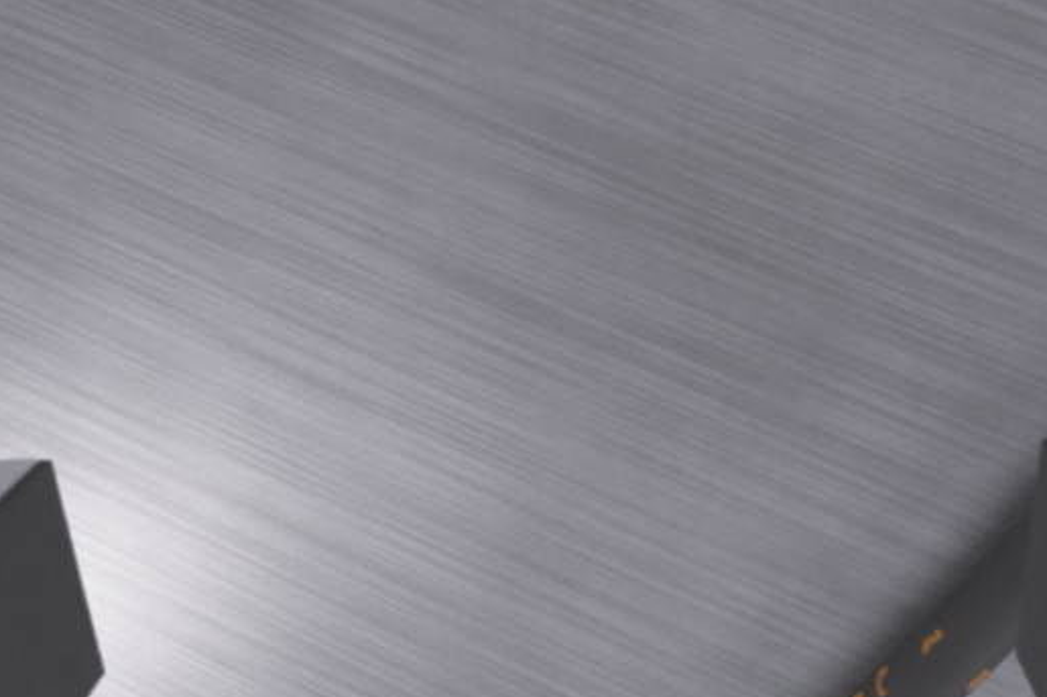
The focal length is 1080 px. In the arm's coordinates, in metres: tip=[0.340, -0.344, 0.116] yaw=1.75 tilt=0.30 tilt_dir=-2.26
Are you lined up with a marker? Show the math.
Marker: pixel (964, 630)
Spot straight below the gripper: (694, 375)
Offset right in the picture ≈ 0.042 m
Offset up in the picture ≈ -0.035 m
Picture right, in the arm's axes = (cos(yaw), sin(yaw)) = (cos(1.75), sin(1.75)) = (-0.178, 0.984)
Picture up, in the arm's axes = (-sin(yaw), cos(yaw)) = (-0.984, -0.178)
Move = offset right × picture right + offset up × picture up = 0.042 × (-0.178, 0.984) + (-0.035) × (-0.984, -0.178) = (0.027, 0.048) m
Goal = tip + move = (0.340, -0.344) + (0.027, 0.048) = (0.367, -0.296) m
Distance to move = √(0.027² + 0.048²) = 0.055 m
Lined up (within 0.02 m)? 0.055 ≥ 0.02, so no
